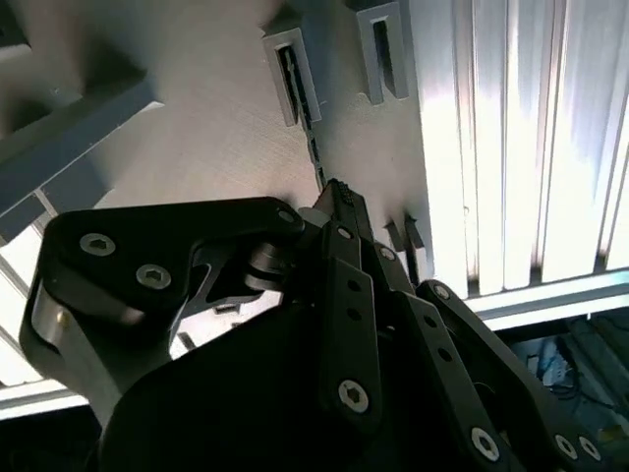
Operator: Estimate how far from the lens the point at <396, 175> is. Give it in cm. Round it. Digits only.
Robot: 20
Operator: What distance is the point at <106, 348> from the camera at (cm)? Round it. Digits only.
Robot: 7
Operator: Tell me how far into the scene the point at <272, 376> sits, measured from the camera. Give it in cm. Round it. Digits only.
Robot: 7
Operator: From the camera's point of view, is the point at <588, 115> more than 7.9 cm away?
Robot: Yes
